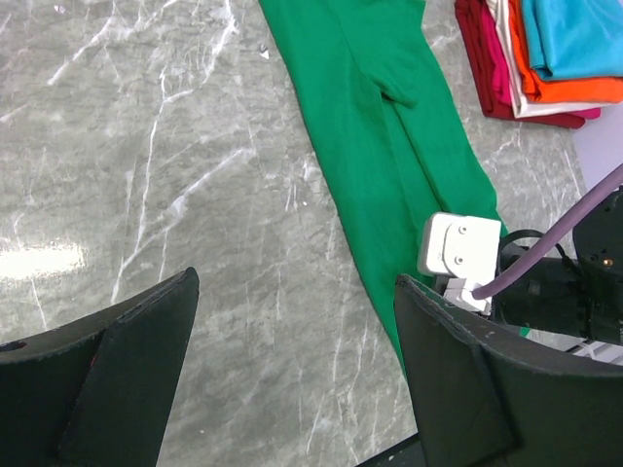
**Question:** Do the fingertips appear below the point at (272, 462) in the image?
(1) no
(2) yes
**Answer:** 1

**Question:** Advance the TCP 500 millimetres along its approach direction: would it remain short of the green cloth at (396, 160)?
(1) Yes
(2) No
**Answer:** 2

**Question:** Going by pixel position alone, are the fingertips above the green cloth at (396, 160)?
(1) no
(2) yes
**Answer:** 1

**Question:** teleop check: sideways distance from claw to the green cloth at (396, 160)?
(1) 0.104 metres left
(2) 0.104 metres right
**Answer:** 2

